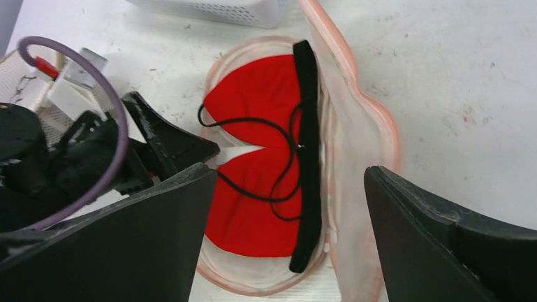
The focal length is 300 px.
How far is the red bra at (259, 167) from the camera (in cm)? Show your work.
Real size: about 23.9 cm
Endpoints: (257, 60), (262, 256)
Size in the image = sqrt((262 - 257)^2 + (256 - 60)^2) = 196 px
Distance = focal length * real size / size in the image = 300 * 23.9 / 196 = 36.6 cm
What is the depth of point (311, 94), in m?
0.368
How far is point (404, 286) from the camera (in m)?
0.101
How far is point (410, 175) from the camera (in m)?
0.339
